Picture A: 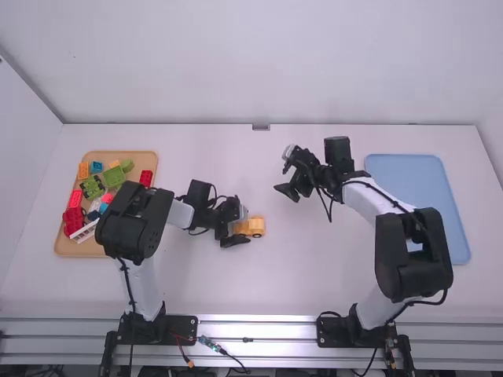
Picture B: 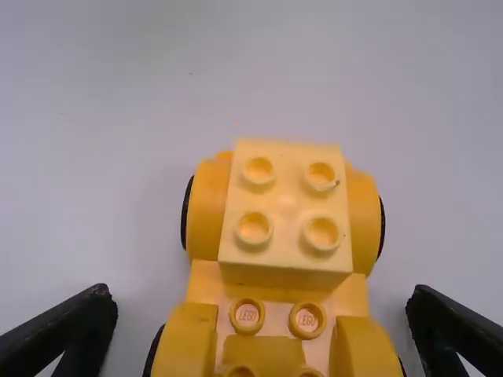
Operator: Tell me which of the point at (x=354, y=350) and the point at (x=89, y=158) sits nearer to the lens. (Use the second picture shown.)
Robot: the point at (x=354, y=350)
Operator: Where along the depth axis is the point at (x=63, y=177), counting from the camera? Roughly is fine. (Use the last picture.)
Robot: 0.13 meters
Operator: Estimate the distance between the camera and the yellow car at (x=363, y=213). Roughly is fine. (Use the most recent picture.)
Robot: 0.09 meters
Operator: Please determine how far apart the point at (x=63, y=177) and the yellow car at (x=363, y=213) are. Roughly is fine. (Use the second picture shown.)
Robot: 0.12 meters
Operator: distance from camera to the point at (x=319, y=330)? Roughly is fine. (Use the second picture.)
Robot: 0.08 meters
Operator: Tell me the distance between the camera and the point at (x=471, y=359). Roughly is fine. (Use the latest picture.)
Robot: 0.07 meters
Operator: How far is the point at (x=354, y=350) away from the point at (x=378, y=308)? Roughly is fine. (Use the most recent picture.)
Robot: 0.04 meters
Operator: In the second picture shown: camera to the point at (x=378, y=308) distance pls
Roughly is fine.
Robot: 0.11 meters
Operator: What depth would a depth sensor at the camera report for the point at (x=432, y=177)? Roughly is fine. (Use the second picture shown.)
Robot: 0.13 meters
